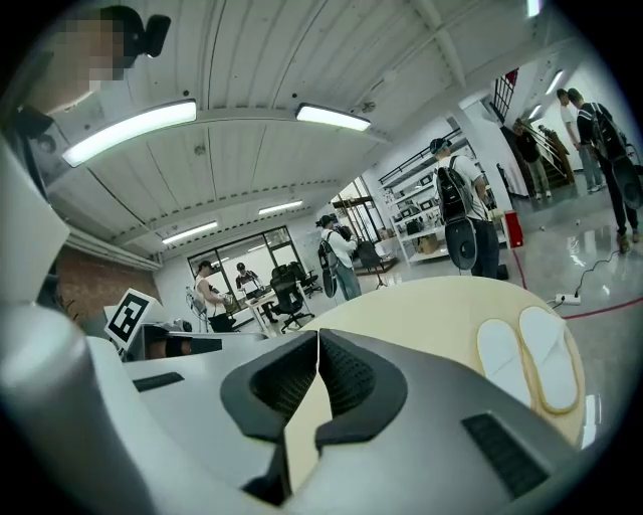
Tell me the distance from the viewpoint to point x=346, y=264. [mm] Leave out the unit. 2315
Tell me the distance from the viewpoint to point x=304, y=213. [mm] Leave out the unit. 5371
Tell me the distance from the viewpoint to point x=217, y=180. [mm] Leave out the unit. 2164
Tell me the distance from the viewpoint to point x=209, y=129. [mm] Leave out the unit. 1223
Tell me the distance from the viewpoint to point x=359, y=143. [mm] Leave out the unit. 2800
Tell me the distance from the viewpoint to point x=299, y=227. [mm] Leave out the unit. 5144
